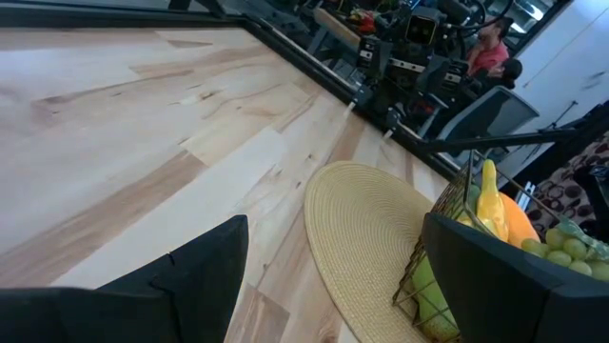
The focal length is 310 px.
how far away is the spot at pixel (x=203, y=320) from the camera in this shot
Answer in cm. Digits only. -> 7.2
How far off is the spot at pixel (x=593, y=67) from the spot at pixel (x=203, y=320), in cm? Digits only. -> 586.2
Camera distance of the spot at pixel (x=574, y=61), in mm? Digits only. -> 4172
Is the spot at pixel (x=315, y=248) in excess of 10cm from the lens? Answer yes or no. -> yes
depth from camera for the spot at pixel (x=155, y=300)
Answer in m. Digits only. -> 0.054
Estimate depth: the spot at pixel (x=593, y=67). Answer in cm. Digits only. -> 416.1
